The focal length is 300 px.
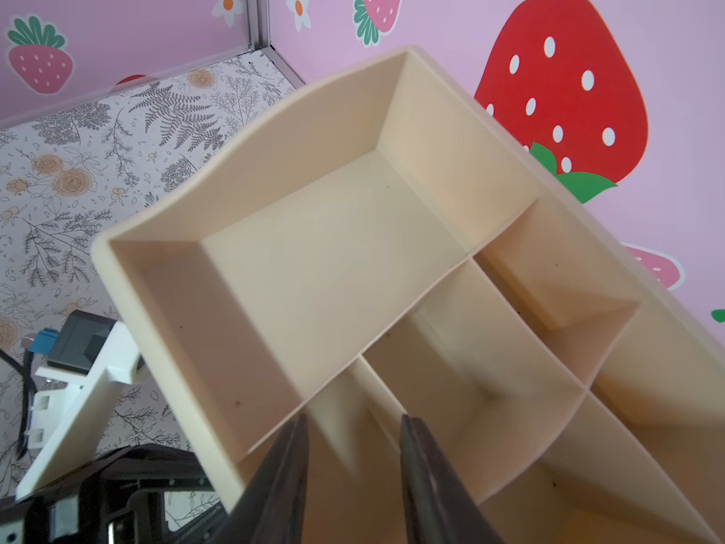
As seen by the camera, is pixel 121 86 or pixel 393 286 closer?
pixel 393 286

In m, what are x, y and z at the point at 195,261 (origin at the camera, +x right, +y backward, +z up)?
(-0.079, -0.142, 0.005)

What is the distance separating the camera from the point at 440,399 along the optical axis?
0.147 meters

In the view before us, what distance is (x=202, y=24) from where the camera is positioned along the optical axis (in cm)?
49.0

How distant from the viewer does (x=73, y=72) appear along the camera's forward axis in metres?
0.423

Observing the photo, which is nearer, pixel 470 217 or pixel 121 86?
pixel 470 217

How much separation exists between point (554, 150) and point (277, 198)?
0.299m

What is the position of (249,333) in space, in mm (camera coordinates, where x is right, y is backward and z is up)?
(-51, -136, -26)

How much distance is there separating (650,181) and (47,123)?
27.13 inches

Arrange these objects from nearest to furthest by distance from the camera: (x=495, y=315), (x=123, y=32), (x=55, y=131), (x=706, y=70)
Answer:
1. (x=495, y=315)
2. (x=706, y=70)
3. (x=55, y=131)
4. (x=123, y=32)

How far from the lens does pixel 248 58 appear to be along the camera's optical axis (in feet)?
1.711

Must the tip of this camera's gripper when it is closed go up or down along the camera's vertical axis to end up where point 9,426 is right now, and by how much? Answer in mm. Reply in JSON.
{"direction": "down", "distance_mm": 83}

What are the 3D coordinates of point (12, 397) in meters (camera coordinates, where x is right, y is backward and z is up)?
(-0.331, -0.277, -0.110)

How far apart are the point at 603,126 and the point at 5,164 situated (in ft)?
2.154

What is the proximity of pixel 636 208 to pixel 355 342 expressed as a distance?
12.27 inches

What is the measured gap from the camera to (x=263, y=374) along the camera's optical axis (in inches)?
5.14

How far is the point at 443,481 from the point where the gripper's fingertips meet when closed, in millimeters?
33

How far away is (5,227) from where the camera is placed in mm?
328

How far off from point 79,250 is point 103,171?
107 mm

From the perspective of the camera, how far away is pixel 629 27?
23.9 centimetres

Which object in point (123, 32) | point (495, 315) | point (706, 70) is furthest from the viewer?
point (123, 32)

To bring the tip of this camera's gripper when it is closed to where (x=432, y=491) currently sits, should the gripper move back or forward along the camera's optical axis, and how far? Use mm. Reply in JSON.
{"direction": "back", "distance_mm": 27}

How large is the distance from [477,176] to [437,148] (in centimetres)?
2.5

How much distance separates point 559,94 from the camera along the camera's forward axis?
0.959 feet

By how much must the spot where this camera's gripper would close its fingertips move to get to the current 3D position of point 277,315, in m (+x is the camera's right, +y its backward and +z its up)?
(-0.037, -0.046, 0.030)

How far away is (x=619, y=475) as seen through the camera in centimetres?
11.6

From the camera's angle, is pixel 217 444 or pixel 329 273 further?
pixel 329 273
